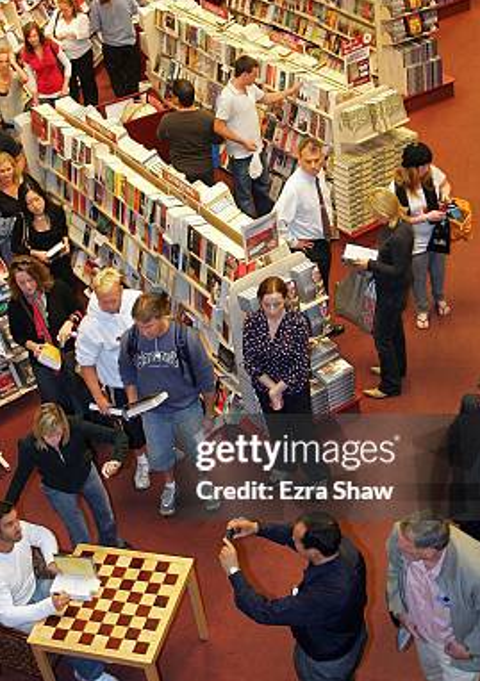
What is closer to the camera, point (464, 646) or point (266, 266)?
point (464, 646)

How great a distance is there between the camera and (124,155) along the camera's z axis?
309 inches

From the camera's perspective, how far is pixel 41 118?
876cm

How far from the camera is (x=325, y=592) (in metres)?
3.97

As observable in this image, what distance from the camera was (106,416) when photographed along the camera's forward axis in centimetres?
637

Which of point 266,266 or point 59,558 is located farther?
point 266,266

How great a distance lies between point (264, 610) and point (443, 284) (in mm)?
4217

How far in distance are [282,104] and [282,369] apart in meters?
3.95

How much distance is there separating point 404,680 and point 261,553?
1.18 metres

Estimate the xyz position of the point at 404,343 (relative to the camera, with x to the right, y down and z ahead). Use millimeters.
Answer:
(1119, 17, 6895)

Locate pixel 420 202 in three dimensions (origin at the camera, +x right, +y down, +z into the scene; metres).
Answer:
(1.20, -0.92, 6.68)

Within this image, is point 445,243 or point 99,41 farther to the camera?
point 99,41

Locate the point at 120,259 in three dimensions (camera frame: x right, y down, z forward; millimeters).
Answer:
(-940, -639, 7917)

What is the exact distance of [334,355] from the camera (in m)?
6.78

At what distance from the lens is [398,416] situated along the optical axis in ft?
22.5

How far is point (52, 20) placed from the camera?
1066 centimetres

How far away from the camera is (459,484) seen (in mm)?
4910

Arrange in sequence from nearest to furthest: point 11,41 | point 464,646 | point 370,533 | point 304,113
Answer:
point 464,646 < point 370,533 < point 304,113 < point 11,41

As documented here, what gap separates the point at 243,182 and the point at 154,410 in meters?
3.30

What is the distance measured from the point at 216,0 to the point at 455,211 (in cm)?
794

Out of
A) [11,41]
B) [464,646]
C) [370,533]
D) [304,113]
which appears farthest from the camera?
[11,41]

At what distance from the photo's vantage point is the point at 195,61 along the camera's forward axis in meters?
10.2

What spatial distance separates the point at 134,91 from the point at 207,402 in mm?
5552
